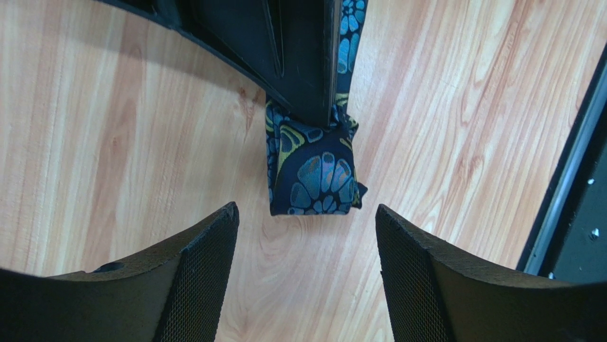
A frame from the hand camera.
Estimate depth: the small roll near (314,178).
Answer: About 14.4 centimeters.
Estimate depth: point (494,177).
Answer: About 19.9 centimeters.
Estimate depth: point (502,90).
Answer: About 18.9 centimeters.
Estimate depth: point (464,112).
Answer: About 18.9 centimeters.
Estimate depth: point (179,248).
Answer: About 9.1 centimeters.
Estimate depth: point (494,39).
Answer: About 18.3 centimeters.
